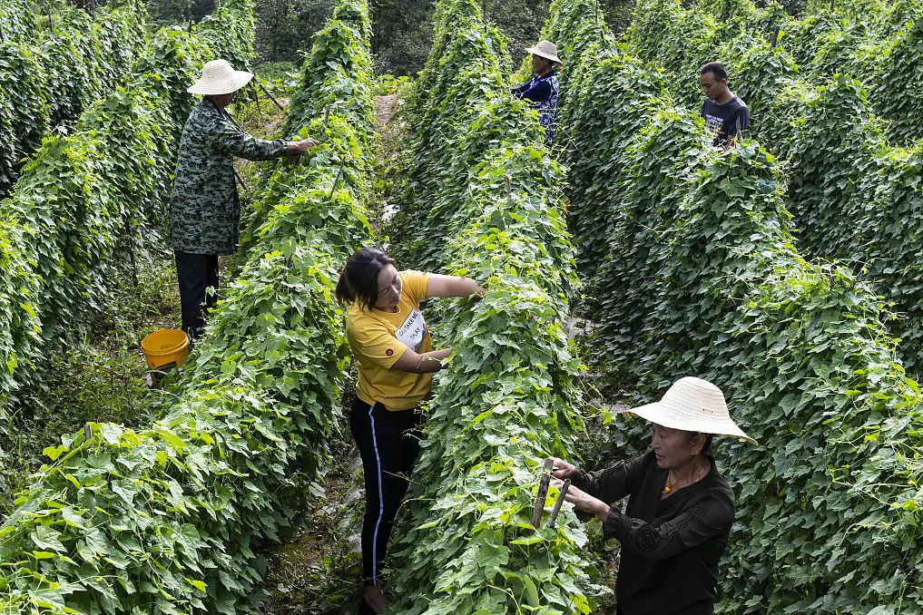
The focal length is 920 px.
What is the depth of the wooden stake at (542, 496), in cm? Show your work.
Edge pixels: (550, 457), (533, 526)
True size ≈ 25.6 cm
Size in pixels = √((550 - 533)² + (526 - 457)²) = 71 px
Depth = focal length × true size / size in pixels = 920 × 25.6 / 71 = 331.7 cm
